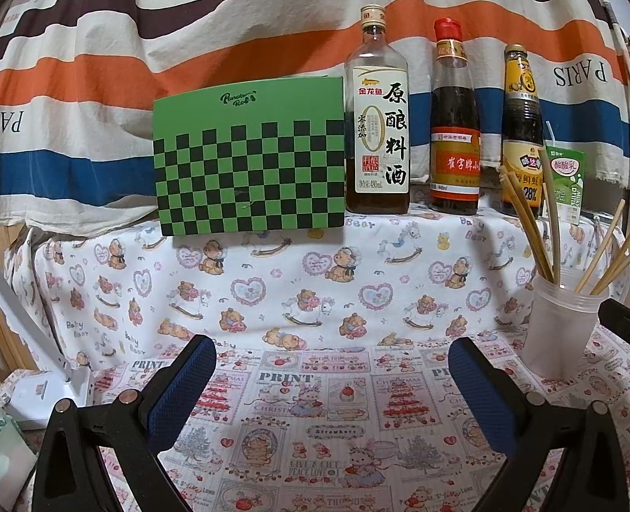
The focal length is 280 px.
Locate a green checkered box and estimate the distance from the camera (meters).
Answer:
(250,160), 0.216 meters

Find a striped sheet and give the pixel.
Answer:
(241, 24)

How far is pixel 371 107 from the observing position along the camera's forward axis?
24.9cm

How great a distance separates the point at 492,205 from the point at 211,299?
1.273 feet

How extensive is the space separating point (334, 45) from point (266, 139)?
0.223 m

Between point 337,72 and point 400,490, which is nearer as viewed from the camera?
point 400,490

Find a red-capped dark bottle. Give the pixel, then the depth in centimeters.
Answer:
[455, 137], 25.9 centimeters

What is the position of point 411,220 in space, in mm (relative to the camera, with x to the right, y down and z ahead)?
(96, -35, 261)

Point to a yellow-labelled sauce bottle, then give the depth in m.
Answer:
[522,137], 0.246 m

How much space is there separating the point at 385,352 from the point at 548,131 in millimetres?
401

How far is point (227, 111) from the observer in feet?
0.657

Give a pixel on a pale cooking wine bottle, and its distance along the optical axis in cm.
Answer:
(378, 137), 26.0 cm

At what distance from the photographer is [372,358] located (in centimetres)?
28.0

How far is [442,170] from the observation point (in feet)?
0.926

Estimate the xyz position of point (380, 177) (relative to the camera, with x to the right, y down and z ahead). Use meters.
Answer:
(0.067, -0.082, 0.273)

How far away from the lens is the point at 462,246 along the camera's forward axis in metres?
0.267

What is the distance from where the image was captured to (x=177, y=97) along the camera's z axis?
7.60 inches

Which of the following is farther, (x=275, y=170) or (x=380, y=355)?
(x=380, y=355)

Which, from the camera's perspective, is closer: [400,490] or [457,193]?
[400,490]

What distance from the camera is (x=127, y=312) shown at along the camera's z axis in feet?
0.926

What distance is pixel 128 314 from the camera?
0.282 metres
